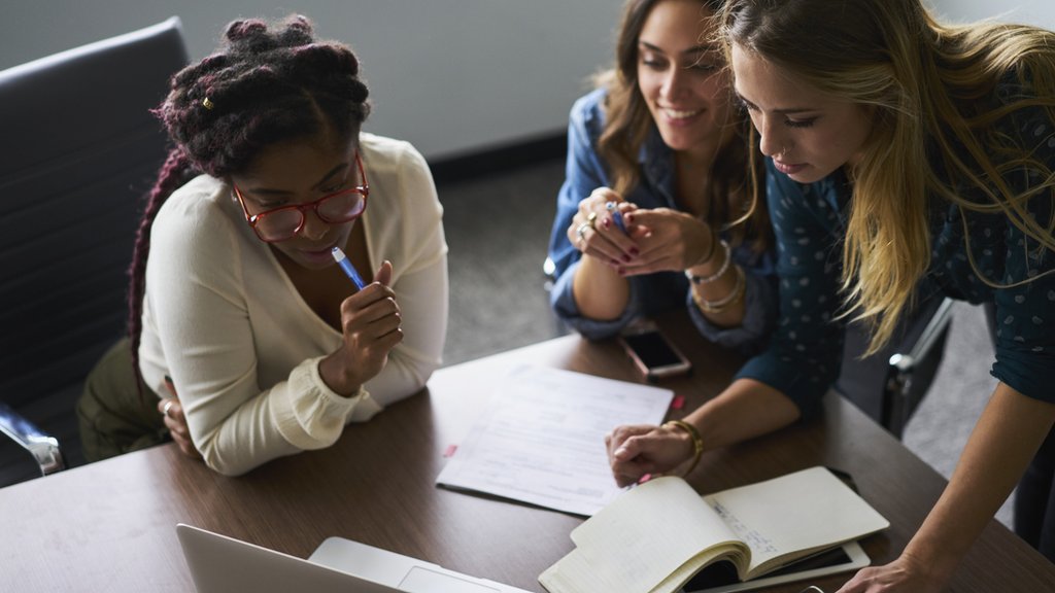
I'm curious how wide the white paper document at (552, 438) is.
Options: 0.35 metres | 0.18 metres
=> 0.18 metres
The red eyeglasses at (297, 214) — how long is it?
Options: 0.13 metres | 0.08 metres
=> 0.13 metres
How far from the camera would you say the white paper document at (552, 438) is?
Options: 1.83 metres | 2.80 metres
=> 1.83 metres
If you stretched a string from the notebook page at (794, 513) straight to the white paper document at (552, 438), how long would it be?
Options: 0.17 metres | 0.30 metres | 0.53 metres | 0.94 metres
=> 0.30 metres
